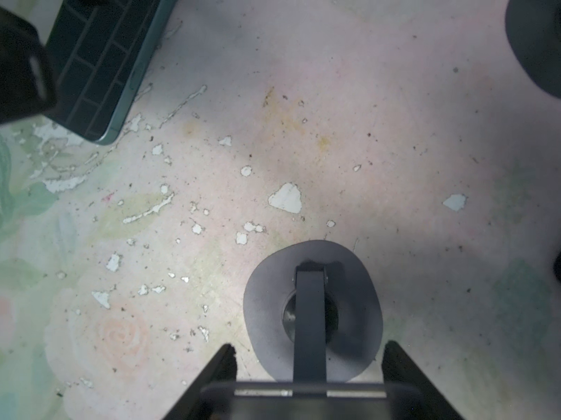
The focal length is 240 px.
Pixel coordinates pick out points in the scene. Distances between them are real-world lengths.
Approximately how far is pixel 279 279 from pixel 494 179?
0.138 meters

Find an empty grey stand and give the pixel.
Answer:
(313, 312)

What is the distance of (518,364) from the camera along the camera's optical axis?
0.381ft

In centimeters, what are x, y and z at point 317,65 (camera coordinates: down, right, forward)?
(-8.5, 2.5, 15.1)

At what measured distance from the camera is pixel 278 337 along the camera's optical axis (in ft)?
0.460

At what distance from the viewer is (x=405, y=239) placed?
0.134 metres

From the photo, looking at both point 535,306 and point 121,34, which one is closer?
point 535,306

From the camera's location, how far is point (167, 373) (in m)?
0.161

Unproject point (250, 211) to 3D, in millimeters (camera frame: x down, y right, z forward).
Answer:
(2, -18, 155)

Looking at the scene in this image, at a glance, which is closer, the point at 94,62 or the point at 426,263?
the point at 426,263

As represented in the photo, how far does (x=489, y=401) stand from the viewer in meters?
0.118

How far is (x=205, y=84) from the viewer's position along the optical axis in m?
0.167

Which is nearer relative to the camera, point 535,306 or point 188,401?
point 188,401

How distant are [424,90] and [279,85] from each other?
0.089 m

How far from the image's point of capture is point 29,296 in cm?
18.7

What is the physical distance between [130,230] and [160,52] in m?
0.115

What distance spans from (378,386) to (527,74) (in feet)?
0.580

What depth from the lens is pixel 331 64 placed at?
0.491 ft
